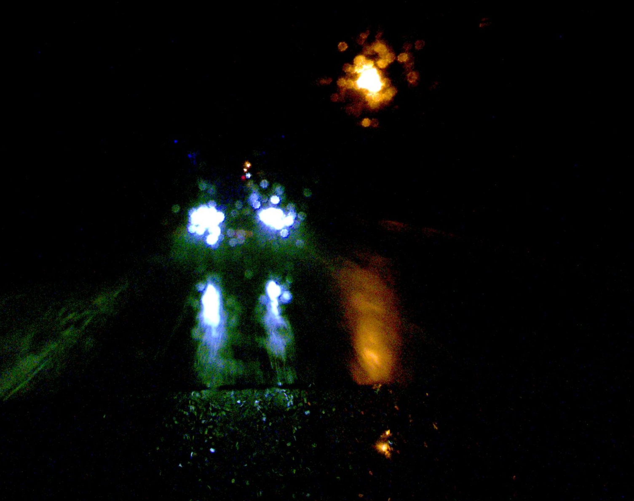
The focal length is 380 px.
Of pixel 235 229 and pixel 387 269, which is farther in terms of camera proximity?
pixel 235 229

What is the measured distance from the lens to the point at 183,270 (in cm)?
758

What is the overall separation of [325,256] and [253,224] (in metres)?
1.80

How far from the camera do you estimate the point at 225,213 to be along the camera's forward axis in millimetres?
8496

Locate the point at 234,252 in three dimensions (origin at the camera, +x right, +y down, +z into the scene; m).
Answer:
(-1.92, 0.08, 9.01)

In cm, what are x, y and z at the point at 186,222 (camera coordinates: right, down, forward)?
(-600, -120, 1723)

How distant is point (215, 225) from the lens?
8.29 metres

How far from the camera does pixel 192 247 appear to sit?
10435 millimetres

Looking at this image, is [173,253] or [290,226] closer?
[173,253]

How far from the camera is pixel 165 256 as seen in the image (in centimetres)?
893

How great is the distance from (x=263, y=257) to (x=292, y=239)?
2.87 m

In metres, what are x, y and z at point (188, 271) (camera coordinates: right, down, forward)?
(-2.55, 0.47, 7.57)

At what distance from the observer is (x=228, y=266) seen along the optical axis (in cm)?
811

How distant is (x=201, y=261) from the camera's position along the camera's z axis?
28.0ft

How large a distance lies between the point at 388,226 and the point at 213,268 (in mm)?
9199

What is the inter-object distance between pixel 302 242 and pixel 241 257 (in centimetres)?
329

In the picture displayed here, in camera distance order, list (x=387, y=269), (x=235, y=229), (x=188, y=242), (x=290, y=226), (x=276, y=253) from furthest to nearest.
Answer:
(x=290, y=226)
(x=188, y=242)
(x=276, y=253)
(x=235, y=229)
(x=387, y=269)

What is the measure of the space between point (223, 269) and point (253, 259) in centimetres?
98

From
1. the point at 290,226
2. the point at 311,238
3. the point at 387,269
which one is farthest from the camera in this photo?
the point at 290,226

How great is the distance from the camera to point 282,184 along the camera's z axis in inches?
2401

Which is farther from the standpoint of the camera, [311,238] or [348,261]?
[311,238]

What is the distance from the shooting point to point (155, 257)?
8.66 metres

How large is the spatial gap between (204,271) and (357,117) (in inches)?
619
